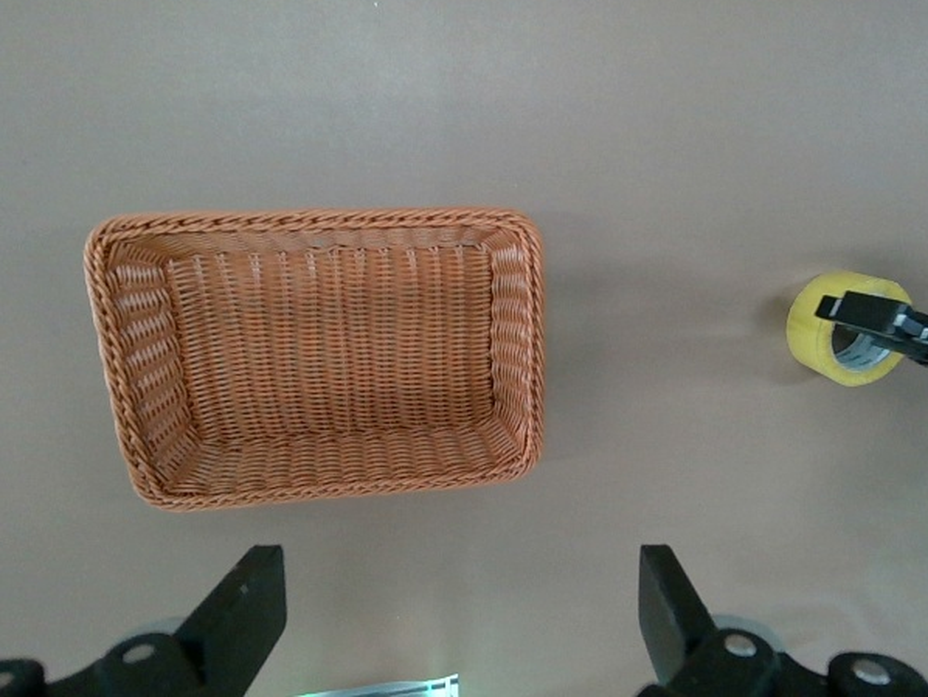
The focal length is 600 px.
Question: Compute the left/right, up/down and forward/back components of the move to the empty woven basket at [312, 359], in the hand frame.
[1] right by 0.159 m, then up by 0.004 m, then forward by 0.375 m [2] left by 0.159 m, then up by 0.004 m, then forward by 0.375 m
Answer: [2]

